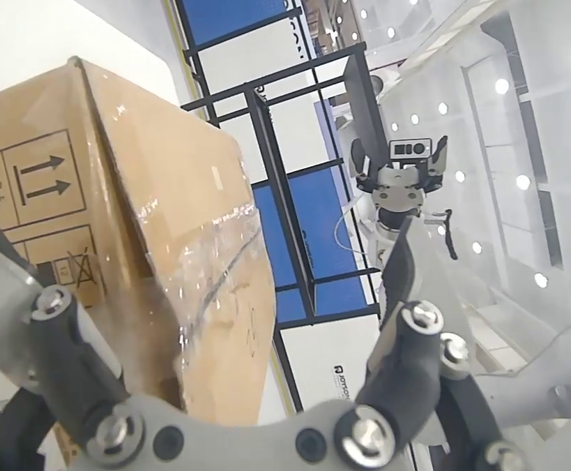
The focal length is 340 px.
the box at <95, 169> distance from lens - 0.11 metres
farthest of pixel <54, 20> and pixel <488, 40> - pixel <488, 40>
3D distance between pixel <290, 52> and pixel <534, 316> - 5.08 metres
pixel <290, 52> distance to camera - 2.98 metres
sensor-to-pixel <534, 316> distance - 5.23 metres
